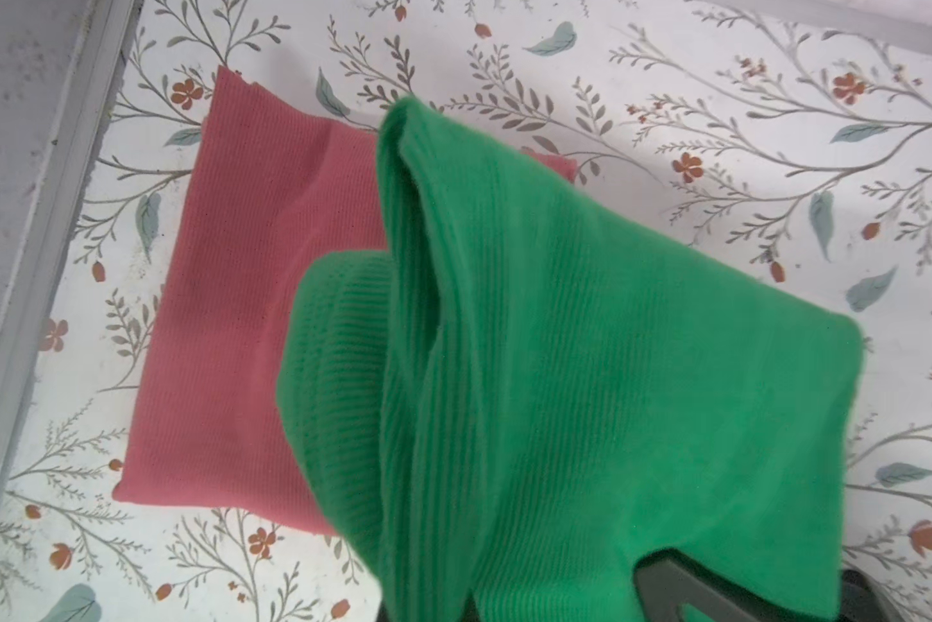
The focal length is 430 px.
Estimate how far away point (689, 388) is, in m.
0.123
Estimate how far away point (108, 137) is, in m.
0.223
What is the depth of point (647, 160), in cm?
21.9
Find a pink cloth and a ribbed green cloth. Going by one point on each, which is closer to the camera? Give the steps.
Pink cloth: at (281, 201), depth ≈ 19.8 cm
Ribbed green cloth: at (644, 423), depth ≈ 11.9 cm
Depths: 11.9 < 19.8
Closer: ribbed green cloth
